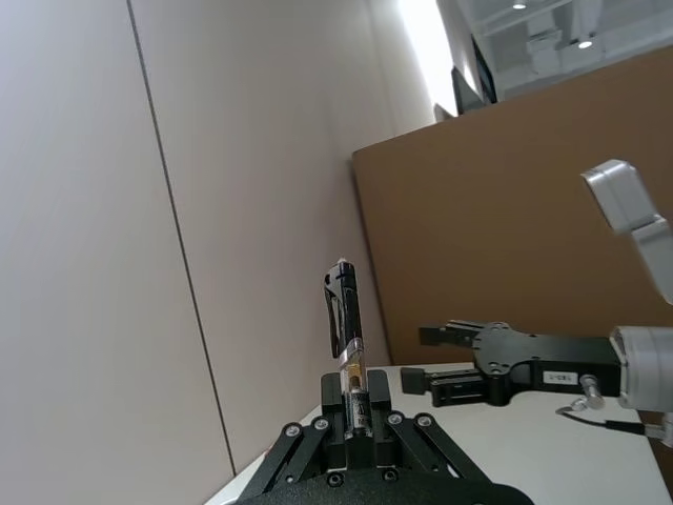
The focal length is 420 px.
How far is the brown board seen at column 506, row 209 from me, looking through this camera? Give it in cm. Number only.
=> 88.1
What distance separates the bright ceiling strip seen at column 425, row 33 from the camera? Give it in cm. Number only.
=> 197.7
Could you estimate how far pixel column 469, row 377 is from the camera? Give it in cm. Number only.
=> 30.3
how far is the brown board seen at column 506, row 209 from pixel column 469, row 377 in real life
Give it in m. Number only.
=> 0.657
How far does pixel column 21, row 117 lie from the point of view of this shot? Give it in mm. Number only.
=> 415
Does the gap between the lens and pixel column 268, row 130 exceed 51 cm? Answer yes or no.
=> Yes
